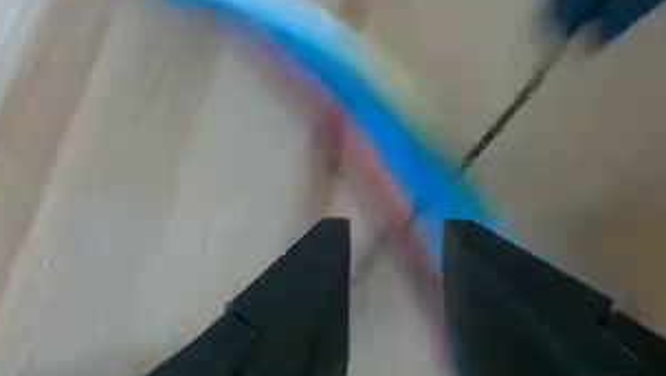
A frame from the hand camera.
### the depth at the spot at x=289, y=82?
21 centimetres.

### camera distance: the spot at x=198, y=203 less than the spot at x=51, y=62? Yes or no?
Yes.

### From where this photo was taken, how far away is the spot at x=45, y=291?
19 centimetres.

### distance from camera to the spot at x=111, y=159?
21 centimetres.

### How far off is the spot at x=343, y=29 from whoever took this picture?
22 centimetres.

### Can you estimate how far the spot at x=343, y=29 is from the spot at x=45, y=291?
11 centimetres.

